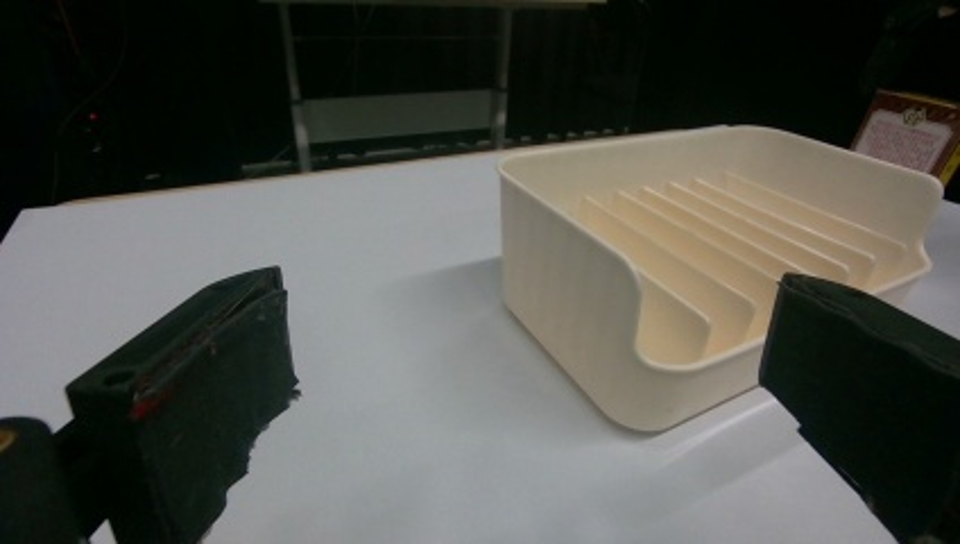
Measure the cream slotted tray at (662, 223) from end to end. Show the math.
Actual span ≈ 24.2 cm
Edges: (507, 298), (925, 252)
Apparent span = √((925 - 507)² + (298 - 252)²) = 421 px
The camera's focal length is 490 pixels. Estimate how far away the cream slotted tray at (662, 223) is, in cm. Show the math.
Distance = focal length × actual span / apparent span = 490 × 24.2 / 421 = 28.2 cm
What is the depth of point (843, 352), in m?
0.076
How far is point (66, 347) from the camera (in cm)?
25.7
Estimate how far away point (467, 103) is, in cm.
180.6
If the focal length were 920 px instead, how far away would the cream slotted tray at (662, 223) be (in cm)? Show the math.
Distance = focal length × actual span / apparent span = 920 × 24.2 / 421 = 52.9 cm
